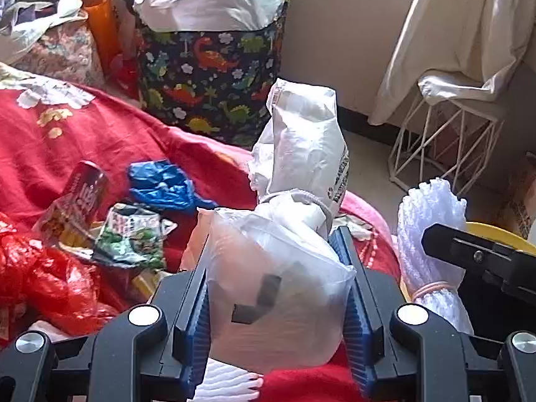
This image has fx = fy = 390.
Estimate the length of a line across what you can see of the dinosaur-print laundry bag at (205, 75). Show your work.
Actual size ≈ 49.8 cm
Opposite edges: (139, 78), (278, 72)
Size in pixels = √((278 - 139)² + (78 - 72)²) = 139 px
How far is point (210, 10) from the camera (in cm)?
107.1
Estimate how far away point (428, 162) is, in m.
1.487
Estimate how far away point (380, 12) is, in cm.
137.2
